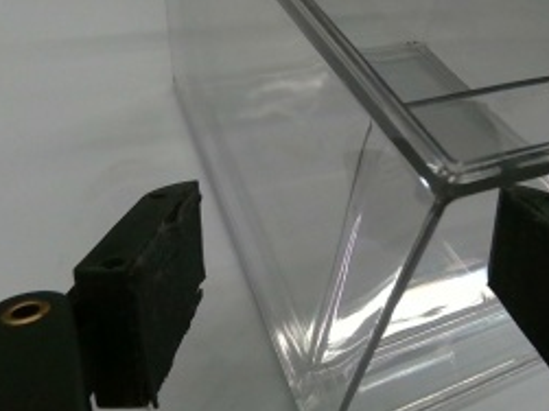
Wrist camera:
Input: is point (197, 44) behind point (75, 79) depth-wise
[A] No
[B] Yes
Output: A
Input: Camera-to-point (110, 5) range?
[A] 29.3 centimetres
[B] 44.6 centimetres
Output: A
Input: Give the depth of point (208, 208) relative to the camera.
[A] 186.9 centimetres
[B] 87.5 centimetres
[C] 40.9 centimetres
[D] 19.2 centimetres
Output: D
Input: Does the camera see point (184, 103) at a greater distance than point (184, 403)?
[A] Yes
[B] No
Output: A
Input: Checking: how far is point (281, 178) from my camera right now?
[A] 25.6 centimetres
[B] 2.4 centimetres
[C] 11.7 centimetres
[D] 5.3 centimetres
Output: C
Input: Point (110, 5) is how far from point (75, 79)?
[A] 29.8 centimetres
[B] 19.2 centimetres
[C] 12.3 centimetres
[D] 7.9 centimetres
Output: D
